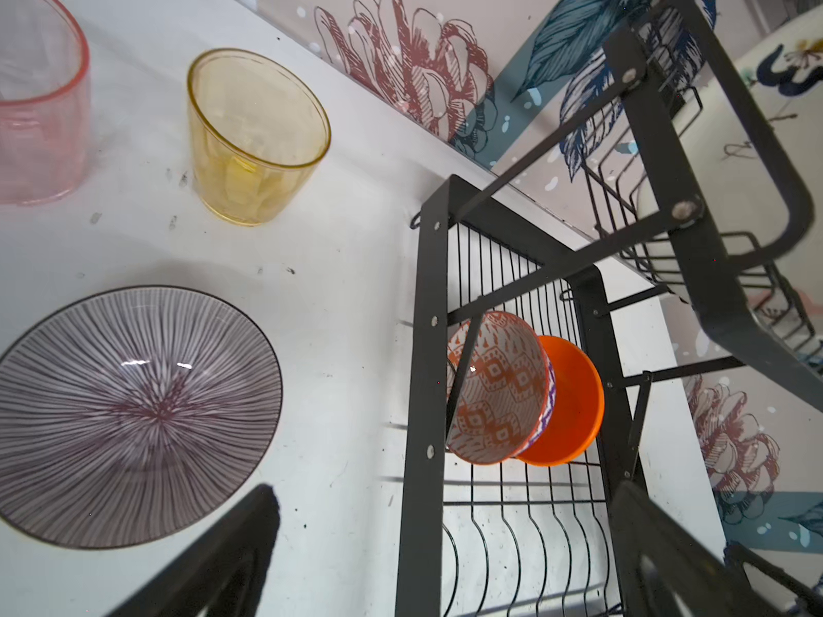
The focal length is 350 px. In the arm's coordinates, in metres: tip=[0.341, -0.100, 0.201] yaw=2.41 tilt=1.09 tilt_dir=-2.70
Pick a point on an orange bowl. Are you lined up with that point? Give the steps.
Orange bowl: at (566, 440)
Going straight down, the gripper lands at: (263, 501)
Offset right in the picture ≈ 0.218 m
Offset up in the picture ≈ 0.043 m
Picture right, in the arm's axes = (cos(yaw), sin(yaw)) = (cos(2.41), sin(2.41)) = (-0.744, 0.668)
Picture up, in the arm's axes = (-sin(yaw), cos(yaw)) = (-0.668, -0.744)
Move = offset right × picture right + offset up × picture up = 0.218 × (-0.744, 0.668) + 0.043 × (-0.668, -0.744) = (-0.191, 0.114) m
New position = tip + move = (0.341, -0.100) + (-0.191, 0.114) = (0.150, 0.014) m
Length of the move = √((-0.191)² + 0.114²) = 0.222 m
Lined up (within 0.02 m)? 0.222 ≥ 0.02, so no
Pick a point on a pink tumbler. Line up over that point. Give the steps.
Pink tumbler: at (31, 110)
Going straight down, the gripper lands at: (263, 501)
Offset right in the picture ≈ -0.148 m
Offset up in the picture ≈ 0.141 m
Picture right, in the arm's axes = (cos(yaw), sin(yaw)) = (cos(2.41), sin(2.41)) = (-0.744, 0.668)
Picture up, in the arm's axes = (-sin(yaw), cos(yaw)) = (-0.668, -0.744)
Move = offset right × picture right + offset up × picture up = -0.148 × (-0.744, 0.668) + 0.141 × (-0.668, -0.744) = (0.016, -0.204) m
New position = tip + move = (0.341, -0.100) + (0.016, -0.204) = (0.357, -0.304) m
Length of the move = √(0.016² + (-0.204)²) = 0.205 m
Lined up already (within 0.02 m)? 0.205 ≥ 0.02, so no
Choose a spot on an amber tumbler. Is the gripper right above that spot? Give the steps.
Amber tumbler: at (254, 178)
Going straight down, the gripper lands at: (263, 501)
Offset right in the picture ≈ -0.061 m
Offset up in the picture ≈ 0.170 m
Picture right, in the arm's axes = (cos(yaw), sin(yaw)) = (cos(2.41), sin(2.41)) = (-0.744, 0.668)
Picture up, in the arm's axes = (-sin(yaw), cos(yaw)) = (-0.668, -0.744)
Move = offset right × picture right + offset up × picture up = -0.061 × (-0.744, 0.668) + 0.170 × (-0.668, -0.744) = (-0.068, -0.167) m
New position = tip + move = (0.341, -0.100) + (-0.068, -0.167) = (0.273, -0.267) m
Length of the move = √((-0.068)² + (-0.167)²) = 0.180 m
Lined up (within 0.02 m)? 0.180 ≥ 0.02, so no
